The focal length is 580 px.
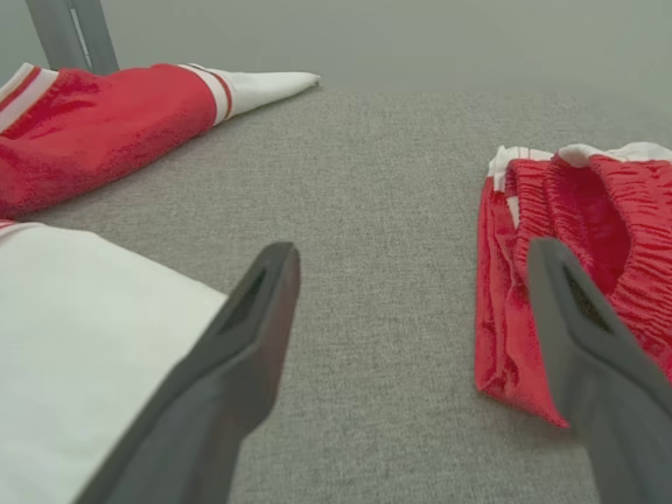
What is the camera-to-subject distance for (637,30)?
26.36 inches

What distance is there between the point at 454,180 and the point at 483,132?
0.063m

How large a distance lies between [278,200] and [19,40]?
533 millimetres

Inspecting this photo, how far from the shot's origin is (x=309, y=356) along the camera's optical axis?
0.695 feet

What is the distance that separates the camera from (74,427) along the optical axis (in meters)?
0.182

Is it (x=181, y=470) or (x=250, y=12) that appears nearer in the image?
(x=181, y=470)

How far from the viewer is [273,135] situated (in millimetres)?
333

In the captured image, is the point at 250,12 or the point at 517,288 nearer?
the point at 517,288

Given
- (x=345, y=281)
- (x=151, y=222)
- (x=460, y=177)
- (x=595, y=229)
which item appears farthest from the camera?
(x=460, y=177)

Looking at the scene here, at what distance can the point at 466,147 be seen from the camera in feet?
1.060

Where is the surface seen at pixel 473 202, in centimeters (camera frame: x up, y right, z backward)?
(2.5, 6.8, -28.0)

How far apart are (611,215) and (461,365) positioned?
3.12 inches

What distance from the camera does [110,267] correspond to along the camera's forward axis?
0.213m

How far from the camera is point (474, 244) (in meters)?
0.256

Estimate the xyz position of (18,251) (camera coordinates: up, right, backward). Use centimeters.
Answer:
(0.1, -10.9, -20.9)

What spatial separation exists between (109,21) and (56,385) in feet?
1.897

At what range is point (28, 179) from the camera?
26.0 cm

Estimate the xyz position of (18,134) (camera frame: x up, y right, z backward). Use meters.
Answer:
(0.055, -0.147, -0.277)

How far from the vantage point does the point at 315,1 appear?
64.1cm

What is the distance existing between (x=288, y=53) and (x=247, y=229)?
1.564ft

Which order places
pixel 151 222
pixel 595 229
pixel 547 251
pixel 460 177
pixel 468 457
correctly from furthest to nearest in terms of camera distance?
pixel 460 177
pixel 151 222
pixel 595 229
pixel 468 457
pixel 547 251

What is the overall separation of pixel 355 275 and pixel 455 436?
7.9 centimetres

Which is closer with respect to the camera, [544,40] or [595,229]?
[595,229]
